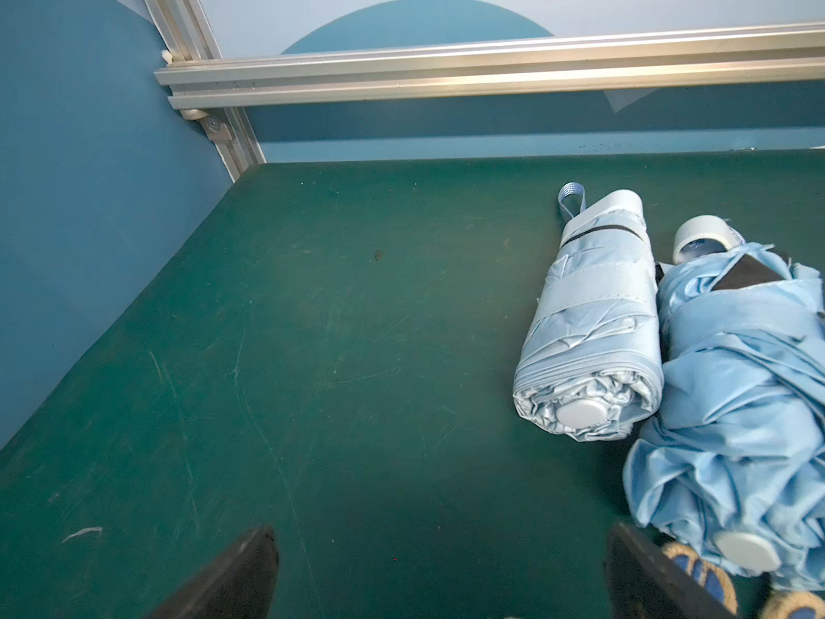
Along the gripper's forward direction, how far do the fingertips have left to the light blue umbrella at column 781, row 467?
Estimated 0.015 meters.

